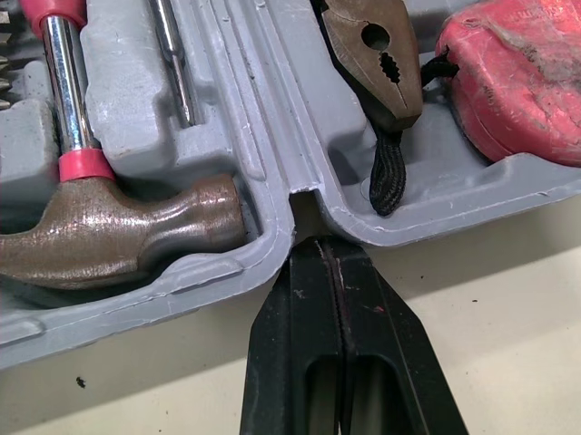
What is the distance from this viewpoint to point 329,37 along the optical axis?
9.9 cm

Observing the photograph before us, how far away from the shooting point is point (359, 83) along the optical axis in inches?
3.70

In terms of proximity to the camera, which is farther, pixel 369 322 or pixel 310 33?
pixel 310 33

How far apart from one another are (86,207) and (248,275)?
4.3 cm

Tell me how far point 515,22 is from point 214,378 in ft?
0.42

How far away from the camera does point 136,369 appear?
0.10 m

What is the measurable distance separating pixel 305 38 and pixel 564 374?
4.59 inches

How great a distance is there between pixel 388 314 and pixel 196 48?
0.286 ft

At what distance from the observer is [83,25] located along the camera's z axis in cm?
10.3

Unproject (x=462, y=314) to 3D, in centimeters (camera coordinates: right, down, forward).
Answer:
(4.8, 2.7, 9.7)

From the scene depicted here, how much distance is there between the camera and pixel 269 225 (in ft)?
0.26

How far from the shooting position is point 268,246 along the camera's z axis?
3.08 inches

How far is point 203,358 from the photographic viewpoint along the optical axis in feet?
0.32

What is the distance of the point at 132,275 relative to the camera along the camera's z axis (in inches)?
3.23

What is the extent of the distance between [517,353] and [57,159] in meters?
0.13

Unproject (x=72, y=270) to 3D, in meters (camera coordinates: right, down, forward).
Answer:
(-0.050, 0.012, 0.080)

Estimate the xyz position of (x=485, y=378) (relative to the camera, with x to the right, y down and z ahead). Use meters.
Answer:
(0.052, 0.042, 0.093)

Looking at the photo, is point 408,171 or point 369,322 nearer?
point 369,322

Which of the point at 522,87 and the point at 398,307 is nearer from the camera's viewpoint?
the point at 398,307

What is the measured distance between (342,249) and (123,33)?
8.6 cm

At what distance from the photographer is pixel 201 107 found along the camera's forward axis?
94mm
